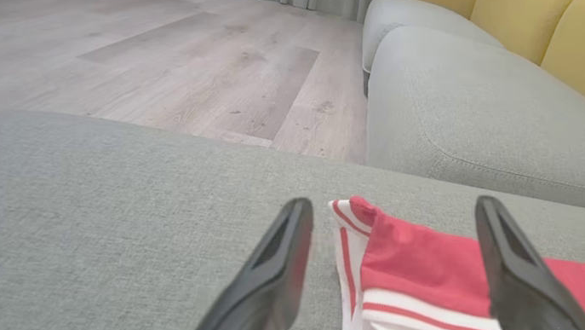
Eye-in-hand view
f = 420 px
What's the range from the camera to the spot at pixel (64, 251)?
(a) 402 mm
(b) 237 mm
b

What's the range from the camera to the spot at pixel (13, 321)?
(a) 195 mm
(b) 81 mm
(c) 302 mm
(d) 126 mm
a

What's the range from the camera to the spot at pixel (530, 95)?
(a) 1448 mm
(b) 409 mm
(c) 2726 mm
(d) 769 mm
d

What's the range from the camera to the spot at pixel (67, 296)?
(a) 107 mm
(b) 209 mm
(c) 55 mm
(d) 28 mm
b

What's the range from the camera to the spot at pixel (398, 143)?
(a) 651 mm
(b) 361 mm
a

What's the range from the camera to the spot at pixel (553, 156)?
(a) 2338 mm
(b) 541 mm
(c) 1124 mm
(d) 260 mm
b

Estimate how far from the lens the spot at pixel (241, 327) is.
(a) 72 mm
(b) 37 mm
(c) 10 mm
(d) 19 mm
a

Find the real distance, not the image one, between the spot at pixel (13, 321) and the spot at pixel (530, 95).
(a) 849 mm
(b) 595 mm
a

